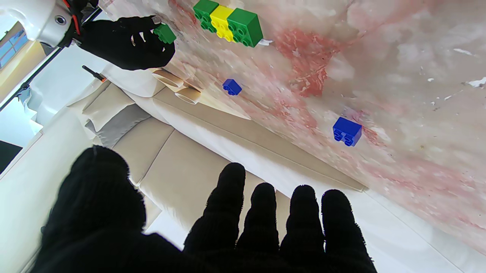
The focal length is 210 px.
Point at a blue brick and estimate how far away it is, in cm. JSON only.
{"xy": [346, 131], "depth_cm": 27.5}
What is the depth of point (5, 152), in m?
2.495
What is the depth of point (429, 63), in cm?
14.7
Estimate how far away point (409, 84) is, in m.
0.173
